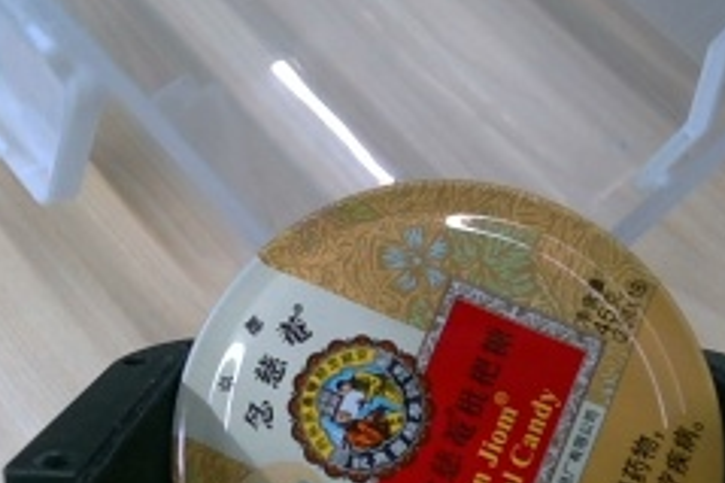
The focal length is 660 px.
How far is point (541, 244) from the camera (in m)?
0.071
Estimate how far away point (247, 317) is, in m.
0.073
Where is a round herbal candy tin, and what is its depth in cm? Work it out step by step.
Position in the image: (450, 463)
Edge pixels: (180, 437), (720, 437)
Apparent span = 720 − 180 = 540 px
Physical span ≈ 5.9 cm
Distance from the camera = focal length × physical span ÷ apparent span = 660 × 5.9 ÷ 540 = 7.2 cm
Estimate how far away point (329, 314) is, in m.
0.072
